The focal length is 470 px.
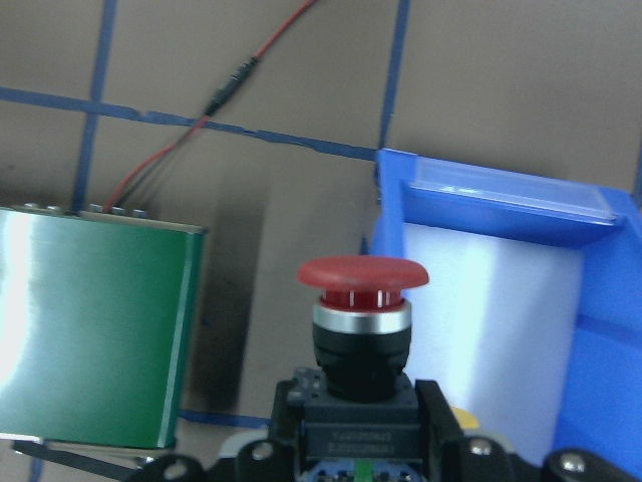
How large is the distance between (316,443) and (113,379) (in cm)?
23.5

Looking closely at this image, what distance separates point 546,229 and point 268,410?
0.885 feet

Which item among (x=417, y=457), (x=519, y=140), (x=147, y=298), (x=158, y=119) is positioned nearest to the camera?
(x=417, y=457)

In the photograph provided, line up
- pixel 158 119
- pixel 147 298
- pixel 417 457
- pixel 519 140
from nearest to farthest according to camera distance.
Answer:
pixel 417 457 < pixel 147 298 < pixel 158 119 < pixel 519 140

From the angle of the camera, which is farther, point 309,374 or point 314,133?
point 314,133

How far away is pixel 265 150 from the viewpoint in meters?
0.389

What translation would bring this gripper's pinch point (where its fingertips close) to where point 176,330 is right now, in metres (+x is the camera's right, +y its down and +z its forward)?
(-0.112, 0.004, 0.159)

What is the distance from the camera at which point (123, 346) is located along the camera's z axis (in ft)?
1.039

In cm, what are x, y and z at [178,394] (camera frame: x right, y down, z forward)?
(-10.1, 10.6, 32.3)

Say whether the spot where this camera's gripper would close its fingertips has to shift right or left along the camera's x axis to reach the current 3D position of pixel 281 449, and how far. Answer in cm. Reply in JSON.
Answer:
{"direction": "left", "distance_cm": 2.2}

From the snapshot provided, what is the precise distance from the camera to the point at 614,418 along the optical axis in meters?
0.334

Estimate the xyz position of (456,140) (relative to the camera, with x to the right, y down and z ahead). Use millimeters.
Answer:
(115, -87, 402)

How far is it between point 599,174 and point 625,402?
19.6 centimetres

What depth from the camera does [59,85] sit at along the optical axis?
37.3 centimetres

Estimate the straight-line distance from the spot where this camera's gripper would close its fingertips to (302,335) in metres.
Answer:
0.239

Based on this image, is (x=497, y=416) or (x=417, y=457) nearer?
(x=417, y=457)

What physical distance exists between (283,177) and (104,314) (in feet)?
0.563

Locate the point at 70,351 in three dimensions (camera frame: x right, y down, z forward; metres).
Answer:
(-0.170, 0.075, 0.313)

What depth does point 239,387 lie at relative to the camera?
1.289ft

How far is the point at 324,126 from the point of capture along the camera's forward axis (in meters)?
0.392

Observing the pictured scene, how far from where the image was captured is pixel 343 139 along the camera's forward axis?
15.51 inches

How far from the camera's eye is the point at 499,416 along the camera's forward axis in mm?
389

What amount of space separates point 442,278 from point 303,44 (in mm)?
225

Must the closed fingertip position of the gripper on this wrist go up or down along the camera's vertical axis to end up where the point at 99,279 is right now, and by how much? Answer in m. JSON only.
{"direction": "up", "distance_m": 0.032}

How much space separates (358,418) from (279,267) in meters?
0.265

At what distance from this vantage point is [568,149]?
411 mm
